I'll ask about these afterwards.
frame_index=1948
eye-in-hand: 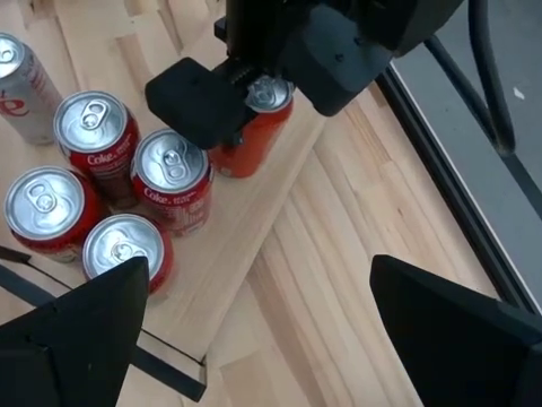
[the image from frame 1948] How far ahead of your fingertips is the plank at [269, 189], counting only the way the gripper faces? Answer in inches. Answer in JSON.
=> {"answer_in": 11.6}
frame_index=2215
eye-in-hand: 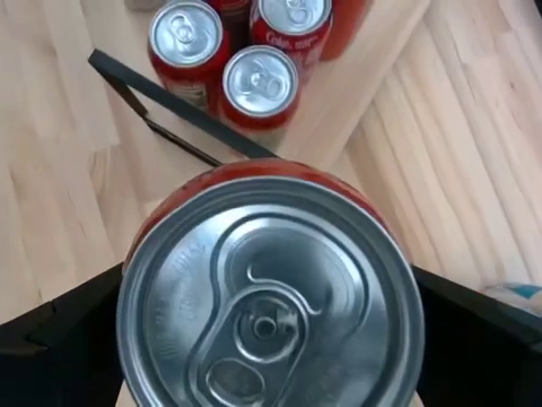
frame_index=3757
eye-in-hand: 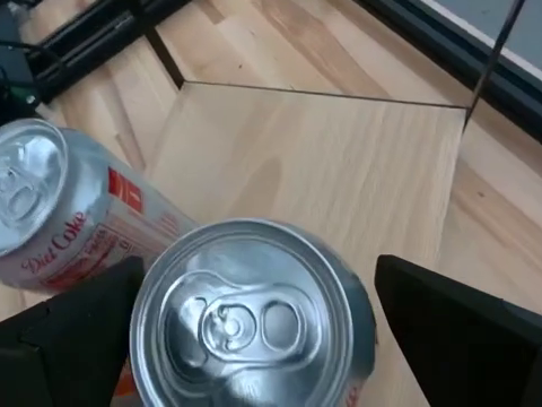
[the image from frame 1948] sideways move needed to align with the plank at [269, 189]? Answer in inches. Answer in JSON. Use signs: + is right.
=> {"right_in": 1.2}
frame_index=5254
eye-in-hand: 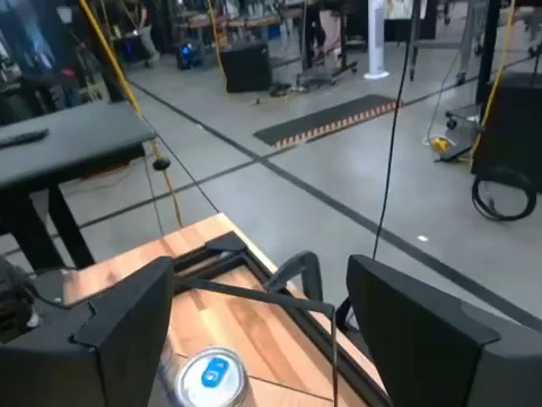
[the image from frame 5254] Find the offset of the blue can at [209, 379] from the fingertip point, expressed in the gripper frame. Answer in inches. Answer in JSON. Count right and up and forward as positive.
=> {"right_in": -1.0, "up_in": -6.1, "forward_in": 4.2}
